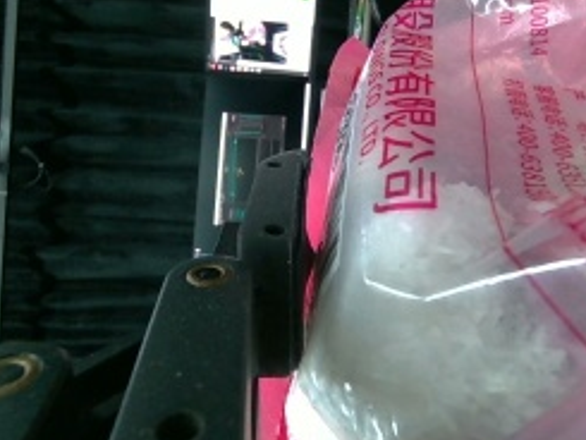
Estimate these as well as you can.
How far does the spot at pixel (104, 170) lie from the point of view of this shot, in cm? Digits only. 240.9
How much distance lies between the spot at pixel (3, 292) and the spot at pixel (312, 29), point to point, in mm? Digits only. 1871
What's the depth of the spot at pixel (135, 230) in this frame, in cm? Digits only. 241.8
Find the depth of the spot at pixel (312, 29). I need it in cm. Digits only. 186.3
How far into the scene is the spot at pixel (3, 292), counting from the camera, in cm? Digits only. 253.0
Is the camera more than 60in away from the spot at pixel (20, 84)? Yes.
